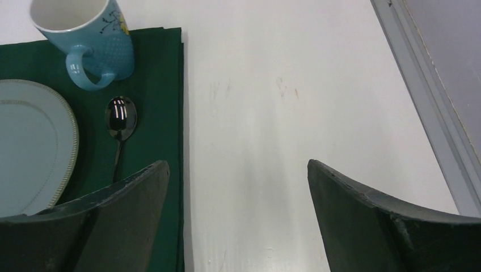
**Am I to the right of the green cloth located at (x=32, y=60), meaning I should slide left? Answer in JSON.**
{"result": true}

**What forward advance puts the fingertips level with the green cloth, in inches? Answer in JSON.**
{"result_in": 8.8}

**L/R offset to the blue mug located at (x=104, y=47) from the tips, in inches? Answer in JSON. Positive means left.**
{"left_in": 5.8}

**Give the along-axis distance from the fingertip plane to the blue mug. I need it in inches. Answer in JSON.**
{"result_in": 6.4}

